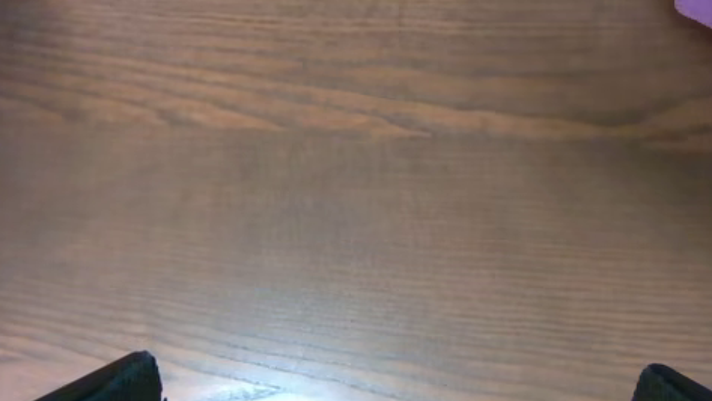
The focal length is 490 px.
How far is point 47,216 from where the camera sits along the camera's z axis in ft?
1.276

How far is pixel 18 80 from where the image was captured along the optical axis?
41.9 centimetres

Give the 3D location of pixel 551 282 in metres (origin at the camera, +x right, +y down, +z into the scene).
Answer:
(0.126, 0.053, 0.303)

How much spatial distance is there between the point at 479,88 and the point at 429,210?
93mm

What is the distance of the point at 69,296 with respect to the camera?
371mm

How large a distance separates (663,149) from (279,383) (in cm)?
29.7

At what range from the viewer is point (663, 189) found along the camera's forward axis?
0.300 metres

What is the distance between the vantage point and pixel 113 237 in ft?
1.226

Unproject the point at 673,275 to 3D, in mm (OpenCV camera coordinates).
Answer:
(200, 47, 289)

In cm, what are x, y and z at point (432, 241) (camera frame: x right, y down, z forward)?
(5.2, 2.8, 32.5)

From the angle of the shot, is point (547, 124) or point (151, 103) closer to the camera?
point (547, 124)

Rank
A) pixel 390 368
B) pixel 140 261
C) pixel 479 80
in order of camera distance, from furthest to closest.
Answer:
pixel 140 261 > pixel 479 80 > pixel 390 368

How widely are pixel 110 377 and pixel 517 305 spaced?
26.6 centimetres

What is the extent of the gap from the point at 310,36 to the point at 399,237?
16.6cm

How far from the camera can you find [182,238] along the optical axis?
0.362m

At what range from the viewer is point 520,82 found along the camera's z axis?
33.4 centimetres

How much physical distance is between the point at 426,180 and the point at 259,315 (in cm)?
14.8

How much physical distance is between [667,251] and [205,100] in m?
0.340

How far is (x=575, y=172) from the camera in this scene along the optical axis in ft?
1.030

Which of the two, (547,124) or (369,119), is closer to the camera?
(547,124)

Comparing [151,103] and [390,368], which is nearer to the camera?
[390,368]

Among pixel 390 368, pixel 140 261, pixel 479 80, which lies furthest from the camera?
pixel 140 261

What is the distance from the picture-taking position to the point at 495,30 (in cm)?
34.6
